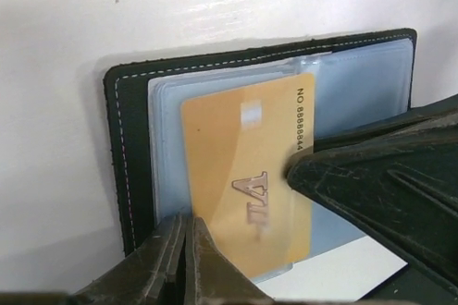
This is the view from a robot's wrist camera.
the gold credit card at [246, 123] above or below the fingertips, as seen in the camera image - above
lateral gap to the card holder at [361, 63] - right: 2.9 inches
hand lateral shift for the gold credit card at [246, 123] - right: 0.9 inches
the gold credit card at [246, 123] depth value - 5.8 inches
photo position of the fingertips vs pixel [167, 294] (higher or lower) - higher
